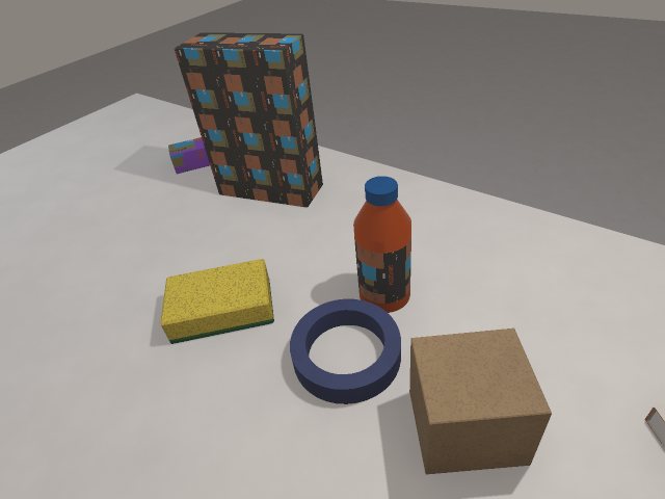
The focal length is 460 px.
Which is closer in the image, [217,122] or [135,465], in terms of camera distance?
[135,465]

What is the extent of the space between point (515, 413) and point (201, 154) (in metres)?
0.616

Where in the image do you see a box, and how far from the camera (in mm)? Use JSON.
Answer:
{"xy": [255, 113], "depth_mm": 578}

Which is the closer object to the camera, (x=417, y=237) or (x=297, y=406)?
(x=297, y=406)

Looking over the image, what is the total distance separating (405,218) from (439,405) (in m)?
0.179

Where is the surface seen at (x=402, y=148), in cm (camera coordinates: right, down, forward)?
(38.6, -55.8, 253.0)

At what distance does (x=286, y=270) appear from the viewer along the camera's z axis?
1.825 ft

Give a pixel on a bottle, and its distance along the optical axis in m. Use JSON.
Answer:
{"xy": [383, 246], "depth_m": 0.430}

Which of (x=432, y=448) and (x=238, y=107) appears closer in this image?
(x=432, y=448)

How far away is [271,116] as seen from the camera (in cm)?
57.2

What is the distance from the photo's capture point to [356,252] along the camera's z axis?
1.508 ft

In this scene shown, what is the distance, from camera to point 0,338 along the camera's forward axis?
0.518 meters

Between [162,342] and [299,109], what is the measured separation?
1.047 ft

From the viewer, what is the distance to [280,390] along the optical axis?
1.419 ft

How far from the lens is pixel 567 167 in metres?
2.232

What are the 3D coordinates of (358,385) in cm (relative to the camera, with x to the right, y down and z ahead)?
(2.3, 11.8, 40.1)

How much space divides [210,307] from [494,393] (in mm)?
288

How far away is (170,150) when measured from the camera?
0.749 metres

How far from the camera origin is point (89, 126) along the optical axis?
37.05 inches
